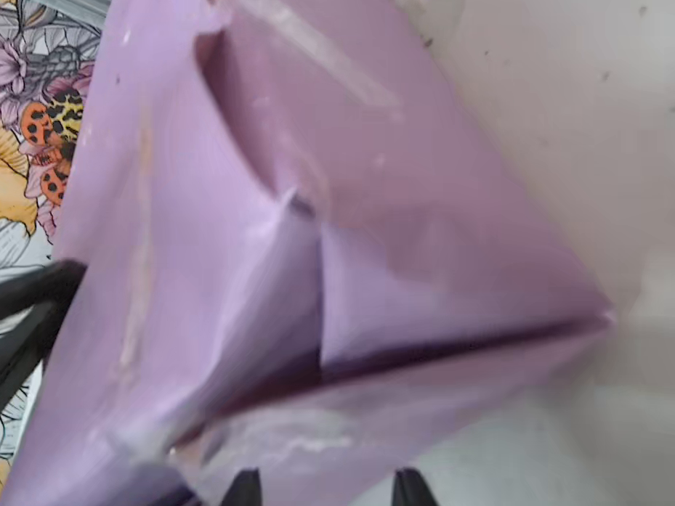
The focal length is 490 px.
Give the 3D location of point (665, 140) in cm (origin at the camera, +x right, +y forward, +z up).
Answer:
(6.9, 10.3, 2.2)

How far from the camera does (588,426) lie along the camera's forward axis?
0.107 m

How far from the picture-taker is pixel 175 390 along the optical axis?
8.1 centimetres

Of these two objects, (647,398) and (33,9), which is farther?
(33,9)

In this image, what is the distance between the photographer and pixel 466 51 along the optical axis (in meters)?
0.150

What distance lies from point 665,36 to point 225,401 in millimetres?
115

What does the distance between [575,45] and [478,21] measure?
36 millimetres

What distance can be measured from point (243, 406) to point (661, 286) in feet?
0.278

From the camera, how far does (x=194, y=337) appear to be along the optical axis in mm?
80

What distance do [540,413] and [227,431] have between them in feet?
0.238

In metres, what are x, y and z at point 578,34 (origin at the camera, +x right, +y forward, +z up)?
(0.061, 0.122, 0.052)

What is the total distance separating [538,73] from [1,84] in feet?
2.340

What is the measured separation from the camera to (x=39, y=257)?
2.172 feet

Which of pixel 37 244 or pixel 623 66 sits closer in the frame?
pixel 623 66

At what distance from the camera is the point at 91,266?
0.461 ft

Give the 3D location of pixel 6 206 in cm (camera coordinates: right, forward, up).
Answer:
(-43.9, 63.2, 5.9)

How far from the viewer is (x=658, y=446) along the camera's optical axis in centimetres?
9.7

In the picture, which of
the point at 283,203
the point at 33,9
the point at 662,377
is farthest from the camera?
the point at 33,9

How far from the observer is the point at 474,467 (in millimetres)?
127

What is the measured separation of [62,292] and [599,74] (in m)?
0.156

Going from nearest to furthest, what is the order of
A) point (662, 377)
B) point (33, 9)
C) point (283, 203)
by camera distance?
point (283, 203) → point (662, 377) → point (33, 9)

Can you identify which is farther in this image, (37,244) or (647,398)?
(37,244)

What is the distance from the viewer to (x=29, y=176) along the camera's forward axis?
644mm
